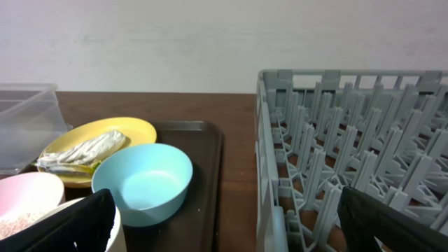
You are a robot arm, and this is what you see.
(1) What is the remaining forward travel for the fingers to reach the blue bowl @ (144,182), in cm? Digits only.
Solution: 18.2
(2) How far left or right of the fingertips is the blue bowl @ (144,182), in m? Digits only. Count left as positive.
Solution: +0.110
